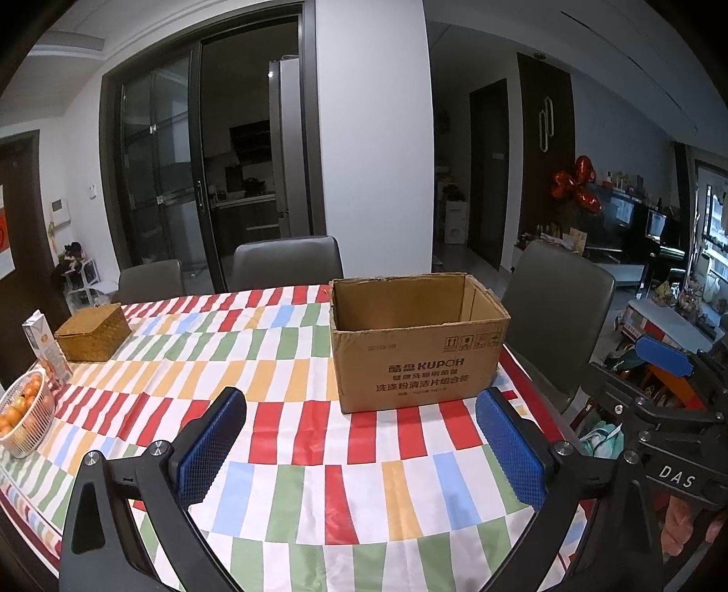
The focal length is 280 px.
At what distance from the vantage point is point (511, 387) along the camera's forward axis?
0.41 metres

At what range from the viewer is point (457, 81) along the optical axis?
255.0 centimetres

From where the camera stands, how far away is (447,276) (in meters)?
0.45

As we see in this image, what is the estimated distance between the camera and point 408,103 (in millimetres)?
1145

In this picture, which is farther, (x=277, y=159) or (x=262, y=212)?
(x=262, y=212)

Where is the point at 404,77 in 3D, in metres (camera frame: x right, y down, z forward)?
(0.227, -1.201, 1.067)

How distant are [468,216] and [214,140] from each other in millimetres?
3534

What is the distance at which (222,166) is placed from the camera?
3133mm

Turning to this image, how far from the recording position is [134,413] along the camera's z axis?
36.4cm

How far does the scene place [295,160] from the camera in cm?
139.6

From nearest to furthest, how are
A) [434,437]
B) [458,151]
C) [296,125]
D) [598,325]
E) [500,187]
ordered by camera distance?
1. [434,437]
2. [598,325]
3. [296,125]
4. [500,187]
5. [458,151]

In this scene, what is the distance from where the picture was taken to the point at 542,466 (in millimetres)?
60

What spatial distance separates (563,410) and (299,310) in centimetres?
77.6

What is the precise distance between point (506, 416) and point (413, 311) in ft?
1.29

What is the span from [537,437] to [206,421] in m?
0.11

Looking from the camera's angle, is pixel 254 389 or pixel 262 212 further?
pixel 262 212

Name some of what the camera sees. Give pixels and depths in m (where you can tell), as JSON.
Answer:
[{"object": "open brown cardboard box", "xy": [419, 360], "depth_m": 0.345}, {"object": "drink carton", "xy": [46, 349]}, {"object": "woven box", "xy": [93, 337]}]

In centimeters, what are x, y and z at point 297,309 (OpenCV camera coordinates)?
(-15.5, -0.1, 68.1)
